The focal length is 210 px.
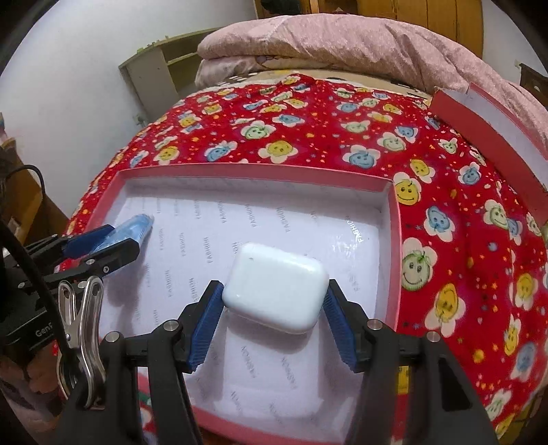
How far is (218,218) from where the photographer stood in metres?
0.173

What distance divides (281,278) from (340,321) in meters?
0.037

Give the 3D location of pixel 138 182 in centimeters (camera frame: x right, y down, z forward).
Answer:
(-15.9, -5.5, 20.5)

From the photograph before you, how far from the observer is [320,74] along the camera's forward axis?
443 mm

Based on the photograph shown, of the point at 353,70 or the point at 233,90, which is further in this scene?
the point at 353,70

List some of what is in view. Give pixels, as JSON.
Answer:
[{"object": "metal clip", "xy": [80, 328]}]

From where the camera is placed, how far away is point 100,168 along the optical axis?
0.962 m

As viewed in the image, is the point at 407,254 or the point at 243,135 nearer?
the point at 407,254

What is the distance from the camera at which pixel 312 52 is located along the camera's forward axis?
1.435ft

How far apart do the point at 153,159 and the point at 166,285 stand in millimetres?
195

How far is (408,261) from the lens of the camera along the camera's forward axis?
5.08 inches

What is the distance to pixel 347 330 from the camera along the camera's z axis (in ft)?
0.244

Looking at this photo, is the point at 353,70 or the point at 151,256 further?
the point at 353,70

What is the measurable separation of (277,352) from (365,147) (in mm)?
208

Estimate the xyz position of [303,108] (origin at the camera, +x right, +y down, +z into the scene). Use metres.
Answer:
(0.045, -0.183, 0.279)

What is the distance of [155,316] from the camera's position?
0.141 meters

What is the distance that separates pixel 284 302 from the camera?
10.0 centimetres

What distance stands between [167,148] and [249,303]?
0.852 feet
